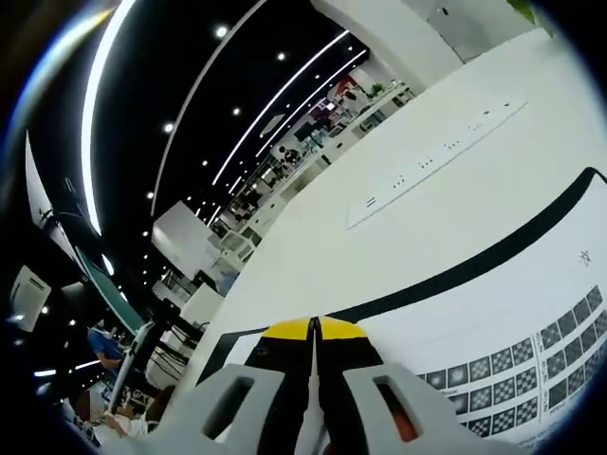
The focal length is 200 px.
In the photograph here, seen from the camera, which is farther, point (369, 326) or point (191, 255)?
point (191, 255)

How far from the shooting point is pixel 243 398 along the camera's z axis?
0.049 meters

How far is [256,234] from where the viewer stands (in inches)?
118.81

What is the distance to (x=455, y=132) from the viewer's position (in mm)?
192

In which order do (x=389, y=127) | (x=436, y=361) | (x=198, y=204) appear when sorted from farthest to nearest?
(x=198, y=204) > (x=389, y=127) > (x=436, y=361)

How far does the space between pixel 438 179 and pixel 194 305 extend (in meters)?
1.976

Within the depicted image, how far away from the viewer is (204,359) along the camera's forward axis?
11.30 inches

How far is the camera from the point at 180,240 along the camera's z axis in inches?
145.84

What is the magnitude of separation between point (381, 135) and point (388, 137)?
105 millimetres

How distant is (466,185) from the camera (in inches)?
5.05

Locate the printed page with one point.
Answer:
(530, 360)

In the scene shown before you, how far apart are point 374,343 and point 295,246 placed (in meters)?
0.284

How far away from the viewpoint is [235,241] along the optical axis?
3029mm

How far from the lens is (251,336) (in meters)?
0.227

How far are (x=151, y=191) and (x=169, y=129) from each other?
4.967ft

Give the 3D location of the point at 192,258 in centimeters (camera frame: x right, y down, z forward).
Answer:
(-249.3, 54.8, 366.6)

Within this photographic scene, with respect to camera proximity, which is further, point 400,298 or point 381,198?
point 381,198

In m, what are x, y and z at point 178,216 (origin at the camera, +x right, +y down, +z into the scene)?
(-3.088, -0.365, 3.959)
